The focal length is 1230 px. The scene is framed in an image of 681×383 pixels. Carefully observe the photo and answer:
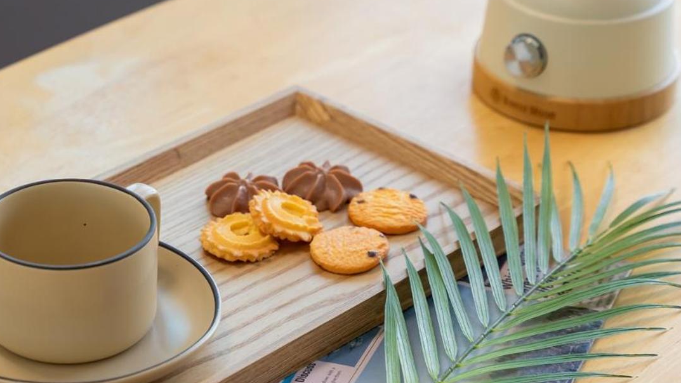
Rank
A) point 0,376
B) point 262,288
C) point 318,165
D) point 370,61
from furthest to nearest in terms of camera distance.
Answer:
point 370,61 > point 318,165 > point 262,288 > point 0,376

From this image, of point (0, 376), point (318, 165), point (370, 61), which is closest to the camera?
point (0, 376)

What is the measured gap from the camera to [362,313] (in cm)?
94

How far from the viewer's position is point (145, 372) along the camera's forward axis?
802 mm

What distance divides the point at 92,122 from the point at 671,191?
1.84 ft

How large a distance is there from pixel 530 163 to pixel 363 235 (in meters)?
0.22

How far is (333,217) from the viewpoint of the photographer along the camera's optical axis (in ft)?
3.49

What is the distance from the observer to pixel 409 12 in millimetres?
1499

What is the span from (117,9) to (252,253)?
1261 millimetres

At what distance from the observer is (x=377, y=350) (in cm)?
93

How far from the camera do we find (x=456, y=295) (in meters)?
0.95

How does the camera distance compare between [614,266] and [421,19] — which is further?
[421,19]

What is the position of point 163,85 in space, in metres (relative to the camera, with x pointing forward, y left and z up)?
(1.30, 0.19, 0.11)

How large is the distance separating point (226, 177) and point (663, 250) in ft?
1.25

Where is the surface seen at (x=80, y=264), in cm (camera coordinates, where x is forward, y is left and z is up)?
(84, 18, -5)

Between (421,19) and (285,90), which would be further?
(421,19)

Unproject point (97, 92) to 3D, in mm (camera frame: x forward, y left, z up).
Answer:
(1281, 254, 104)

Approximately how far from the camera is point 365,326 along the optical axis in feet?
3.12

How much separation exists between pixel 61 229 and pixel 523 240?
16.1 inches

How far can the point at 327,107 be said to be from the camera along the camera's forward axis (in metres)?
1.21

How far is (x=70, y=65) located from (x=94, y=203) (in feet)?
1.67

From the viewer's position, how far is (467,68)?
4.52 ft
